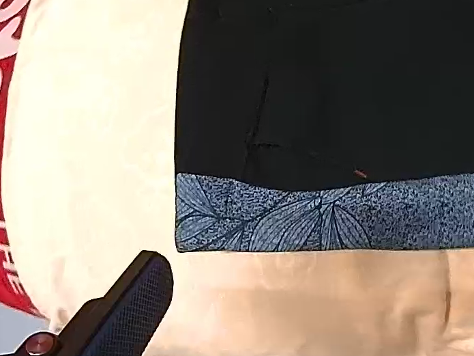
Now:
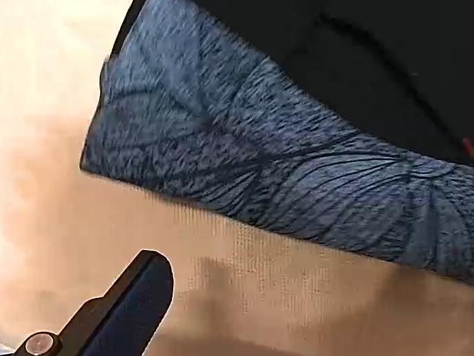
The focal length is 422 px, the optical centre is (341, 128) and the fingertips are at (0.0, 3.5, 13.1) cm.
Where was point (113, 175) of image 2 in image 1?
[189, 250]
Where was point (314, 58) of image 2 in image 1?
[261, 166]
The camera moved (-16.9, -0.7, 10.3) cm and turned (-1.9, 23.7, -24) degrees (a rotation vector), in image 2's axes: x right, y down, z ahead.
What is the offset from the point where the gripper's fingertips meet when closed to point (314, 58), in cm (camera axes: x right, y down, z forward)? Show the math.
Match in image 1: (261, 166)
Lens distortion: small
Corrected for the turn = (261, 166) rotated by (1.9, -23.7, 24) degrees = (50, 74)
Shift in x = 50 - 314 = -264 px
Pixels from centre = 50 - 341 = -291 px
Depth = (focal length * move right - pixels from centre * move ahead) / shift = (422 * (-16.9) - (-291) * 10.3) / (-264) = (-7131.8 - (-2997.3)) / (-264) = -4134.5 / (-264) = 15.7 cm
Right of the camera = (x - centre x) * depth / focal length = (314 - 341) * 15.7 / 422 = -1.0 cm
Down from the camera = (y - centre y) * depth / focal length = (58 - 128) * 15.7 / 422 = -2.6 cm
From the fingertips = (right, down, depth) - fingertips = (-1.0, -2.6, 15.7) - (0.0, 3.5, 13.1) = (-1.0, -6.1, 2.6) cm
Between the fingers? no
